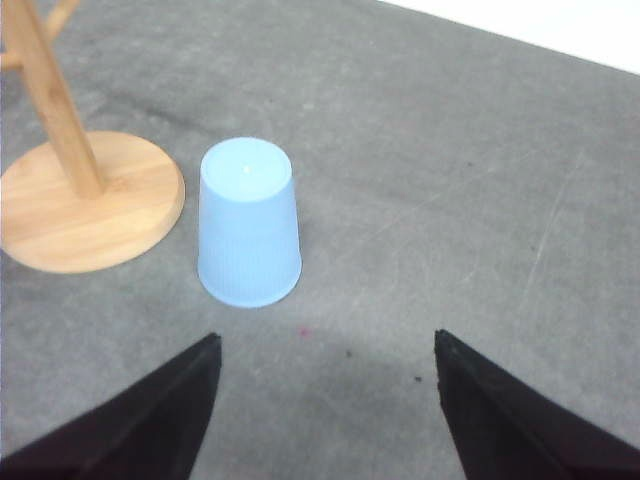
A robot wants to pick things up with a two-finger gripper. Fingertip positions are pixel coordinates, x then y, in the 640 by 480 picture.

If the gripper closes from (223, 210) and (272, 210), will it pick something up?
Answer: No

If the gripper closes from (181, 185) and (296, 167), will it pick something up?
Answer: Yes

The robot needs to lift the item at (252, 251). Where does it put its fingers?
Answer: [[182, 211], [310, 209]]

